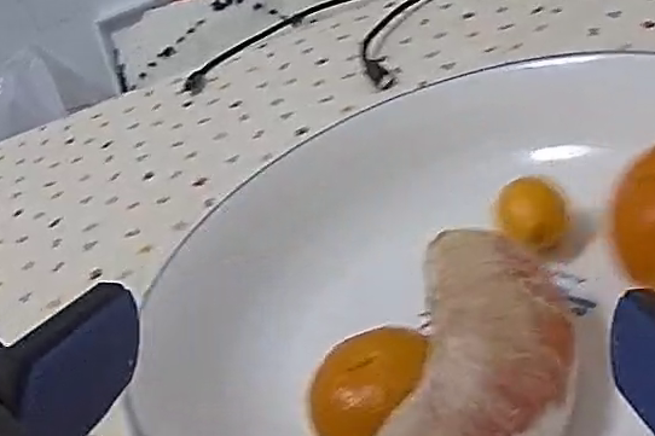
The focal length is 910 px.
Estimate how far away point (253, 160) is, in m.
0.440
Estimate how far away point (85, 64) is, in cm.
186.2
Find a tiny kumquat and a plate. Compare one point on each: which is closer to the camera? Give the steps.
Tiny kumquat: at (531, 211), depth ~ 27.5 cm
Plate: at (222, 238), depth ~ 30.5 cm
Depths: 27.5 < 30.5
Closer: tiny kumquat
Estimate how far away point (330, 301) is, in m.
0.298
